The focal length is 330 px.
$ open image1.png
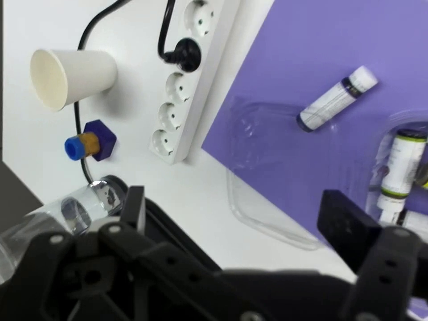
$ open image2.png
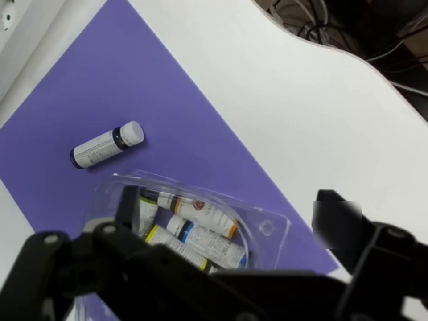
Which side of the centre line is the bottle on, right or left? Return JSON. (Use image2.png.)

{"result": "left"}

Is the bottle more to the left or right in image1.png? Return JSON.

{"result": "right"}

